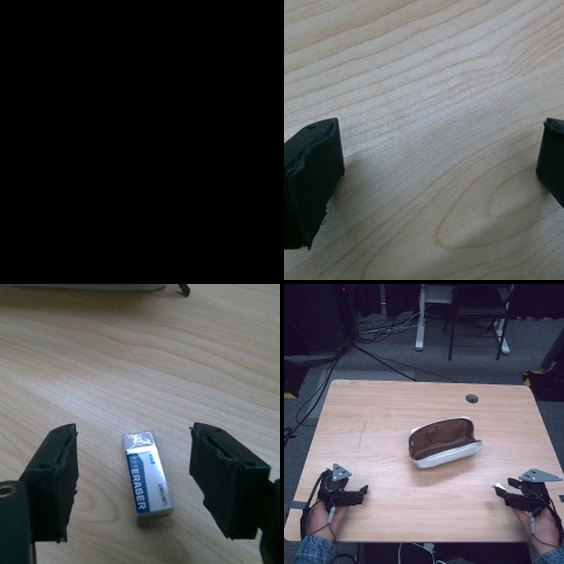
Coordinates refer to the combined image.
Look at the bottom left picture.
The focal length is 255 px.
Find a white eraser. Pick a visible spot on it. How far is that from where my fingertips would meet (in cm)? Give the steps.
Where the fingertips would meet: pixel (132, 438), depth ≈ 11.2 cm
White eraser: pixel (146, 476), depth ≈ 12.4 cm
Forward = object depth − fingertip depth = 12.4 − 11.2 = 1.2 cm
Right of the fingertips ≈ 0.8 cm
Down from the fingertips ≈ 1.9 cm
Straight-line distance = √(forward² + right² + down²) = √(1.2² + 0.8² + 1.9²) = 2.4 cm
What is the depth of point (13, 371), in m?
0.181
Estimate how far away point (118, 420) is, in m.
0.156
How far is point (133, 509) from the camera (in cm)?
12.8
